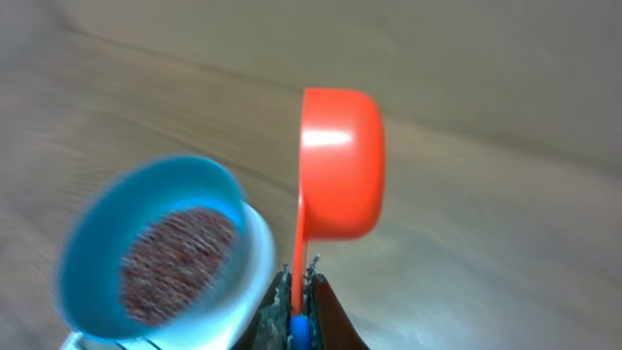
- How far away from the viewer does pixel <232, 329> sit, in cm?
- About 28.8cm
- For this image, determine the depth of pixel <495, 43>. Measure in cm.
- About 29.9cm
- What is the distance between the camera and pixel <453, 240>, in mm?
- About 318mm
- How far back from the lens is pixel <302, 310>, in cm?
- About 7.3cm
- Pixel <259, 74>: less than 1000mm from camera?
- Yep
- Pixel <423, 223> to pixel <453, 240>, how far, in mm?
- About 33mm
